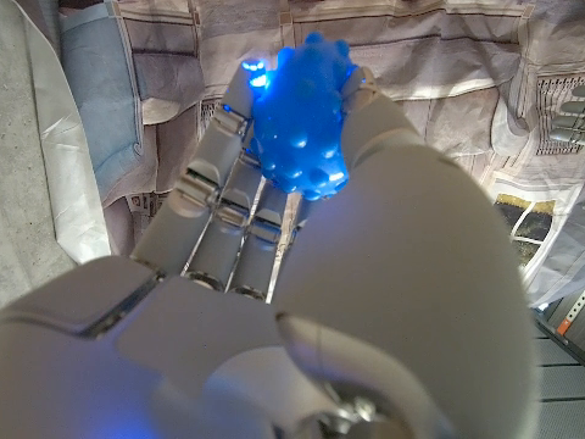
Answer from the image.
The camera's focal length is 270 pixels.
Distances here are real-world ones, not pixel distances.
- Euclidean point (531, 271)–point (159, 50): 123.3 cm
- point (94, 246) camera distance: 65.2 cm
- lens-to-point (43, 215) distance: 57.3 cm
- point (159, 50) z-depth: 58.6 cm
